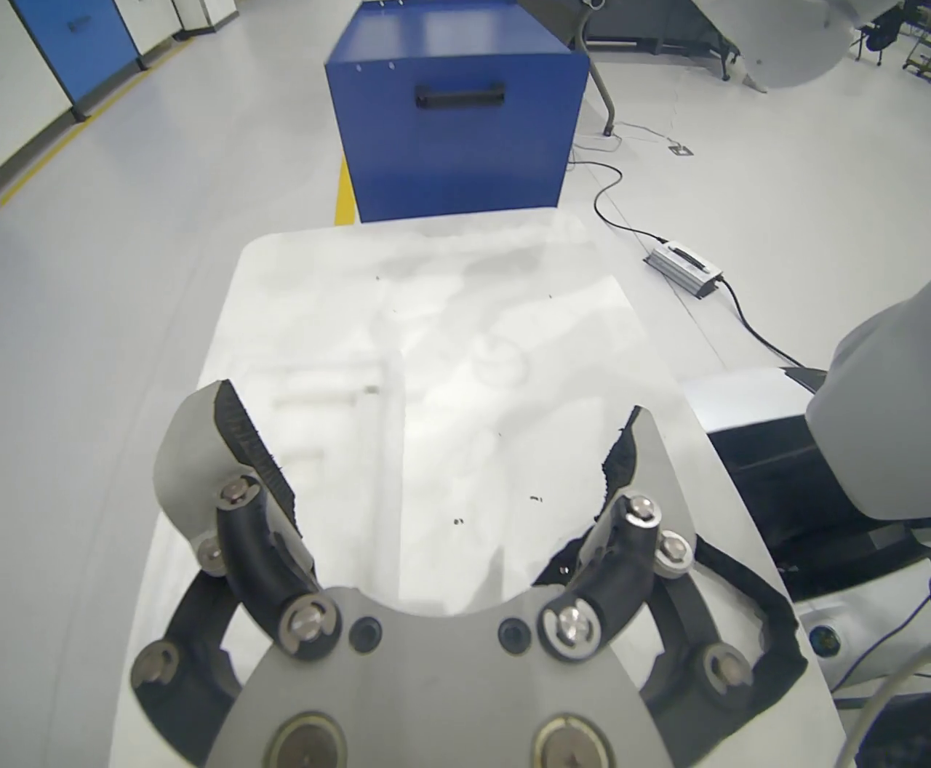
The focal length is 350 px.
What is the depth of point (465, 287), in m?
0.527
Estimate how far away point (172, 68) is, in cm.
327.0
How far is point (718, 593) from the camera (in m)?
0.294
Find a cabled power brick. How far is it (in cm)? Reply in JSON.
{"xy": [682, 266], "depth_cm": 134.9}
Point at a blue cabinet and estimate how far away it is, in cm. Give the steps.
Position in the image: (456, 108)
Edge pixels: (336, 114), (582, 93)
Apparent span = sqrt((582 - 336)^2 + (114 - 93)^2) = 247 px
Real span ≈ 39.9 cm
Distance = focal length * real span / apparent span = 350 * 39.9 / 247 = 56.5 cm
